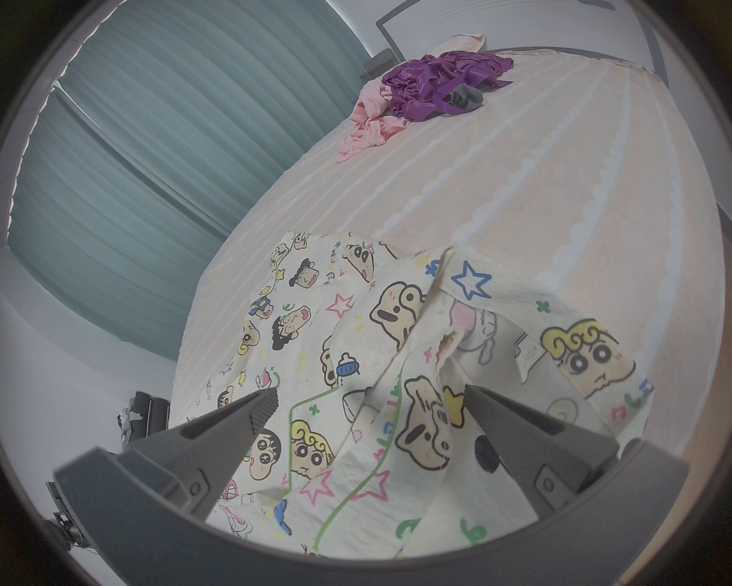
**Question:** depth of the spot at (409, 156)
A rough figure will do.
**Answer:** 263 millimeters

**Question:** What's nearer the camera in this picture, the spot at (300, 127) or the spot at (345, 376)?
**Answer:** the spot at (345, 376)

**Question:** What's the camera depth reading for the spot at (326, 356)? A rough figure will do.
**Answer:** 161 millimeters

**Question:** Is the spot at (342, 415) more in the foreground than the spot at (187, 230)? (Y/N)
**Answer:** Y

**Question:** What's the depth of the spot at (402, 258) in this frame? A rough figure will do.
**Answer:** 143 millimeters

